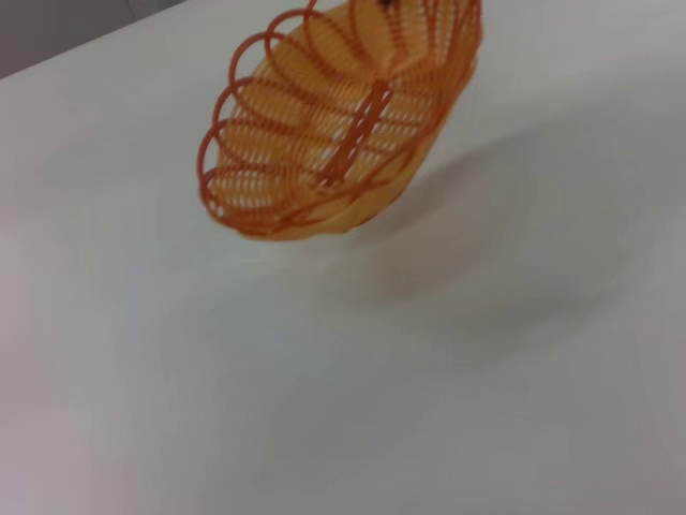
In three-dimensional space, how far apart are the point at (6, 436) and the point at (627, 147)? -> 363 mm.
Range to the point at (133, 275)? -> 400 mm.
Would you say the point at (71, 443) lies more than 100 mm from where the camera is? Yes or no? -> Yes.
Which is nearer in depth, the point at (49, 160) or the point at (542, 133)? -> The point at (542, 133).
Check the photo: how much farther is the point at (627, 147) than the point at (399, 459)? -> 101 mm.
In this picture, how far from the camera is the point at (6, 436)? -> 331 mm.
